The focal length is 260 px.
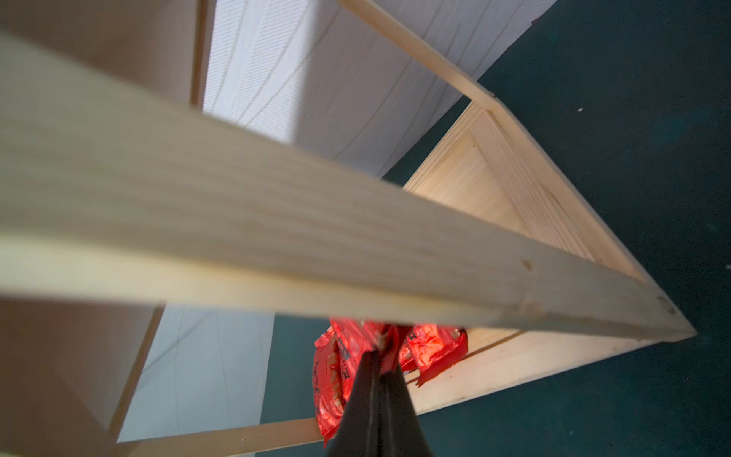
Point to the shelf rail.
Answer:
(277, 238)

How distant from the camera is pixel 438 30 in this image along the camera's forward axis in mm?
235

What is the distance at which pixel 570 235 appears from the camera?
0.136 m

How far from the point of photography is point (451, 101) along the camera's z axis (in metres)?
0.291

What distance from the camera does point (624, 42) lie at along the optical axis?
0.155 meters

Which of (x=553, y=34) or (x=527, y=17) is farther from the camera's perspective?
(x=527, y=17)

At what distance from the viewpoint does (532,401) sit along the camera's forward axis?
15.1 centimetres

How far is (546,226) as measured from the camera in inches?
5.82

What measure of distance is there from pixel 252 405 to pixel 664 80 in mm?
860

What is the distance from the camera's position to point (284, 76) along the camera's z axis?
0.268 meters

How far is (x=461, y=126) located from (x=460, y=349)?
16.5cm

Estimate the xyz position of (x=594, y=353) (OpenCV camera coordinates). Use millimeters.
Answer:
(100, 54, 114)

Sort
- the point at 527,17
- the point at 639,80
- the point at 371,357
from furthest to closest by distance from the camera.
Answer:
1. the point at 527,17
2. the point at 639,80
3. the point at 371,357

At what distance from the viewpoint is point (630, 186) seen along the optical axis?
137 millimetres

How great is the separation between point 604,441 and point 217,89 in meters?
0.394

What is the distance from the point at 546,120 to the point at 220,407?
32.65 inches

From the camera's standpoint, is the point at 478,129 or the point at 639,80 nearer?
the point at 639,80

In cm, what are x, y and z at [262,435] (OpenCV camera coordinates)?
(-10.7, 19.6, 25.4)
